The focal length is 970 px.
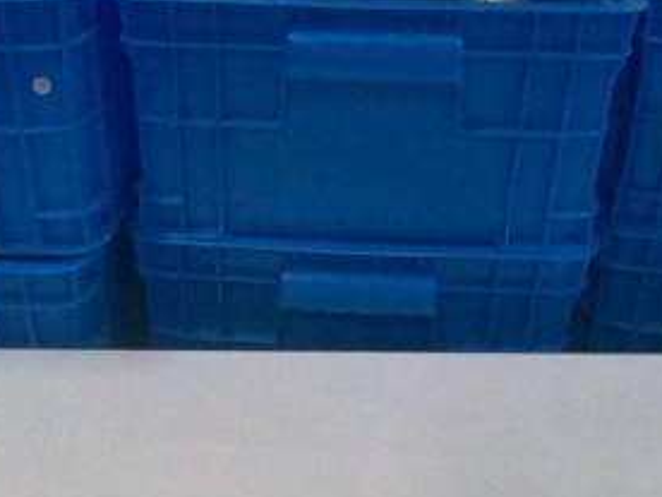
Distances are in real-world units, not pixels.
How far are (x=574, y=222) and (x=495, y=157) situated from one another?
7.2 centimetres

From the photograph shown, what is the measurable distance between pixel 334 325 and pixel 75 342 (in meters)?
0.174

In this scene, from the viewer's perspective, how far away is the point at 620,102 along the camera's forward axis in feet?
2.208

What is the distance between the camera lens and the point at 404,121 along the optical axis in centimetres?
61.2

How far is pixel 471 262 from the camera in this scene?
65.0 centimetres

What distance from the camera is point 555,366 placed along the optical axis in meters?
0.613

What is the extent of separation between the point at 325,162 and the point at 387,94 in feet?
0.190

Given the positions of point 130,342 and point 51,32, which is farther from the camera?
point 130,342

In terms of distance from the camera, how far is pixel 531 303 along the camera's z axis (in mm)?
666

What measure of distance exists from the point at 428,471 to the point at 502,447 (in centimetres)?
4.9

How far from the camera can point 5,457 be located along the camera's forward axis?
514 mm

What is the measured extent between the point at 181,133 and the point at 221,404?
175 mm

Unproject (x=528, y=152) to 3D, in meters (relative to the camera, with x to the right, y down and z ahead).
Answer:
(0.123, -0.059, 0.623)

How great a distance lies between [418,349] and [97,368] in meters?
0.221

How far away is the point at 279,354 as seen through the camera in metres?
0.617

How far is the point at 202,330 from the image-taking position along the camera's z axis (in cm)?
68.1

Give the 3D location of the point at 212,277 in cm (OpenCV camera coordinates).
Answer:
(-8.0, 2.0, 66.0)

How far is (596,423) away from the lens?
1.825ft

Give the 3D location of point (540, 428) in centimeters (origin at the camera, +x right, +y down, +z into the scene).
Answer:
(11.9, 10.3, 55.2)
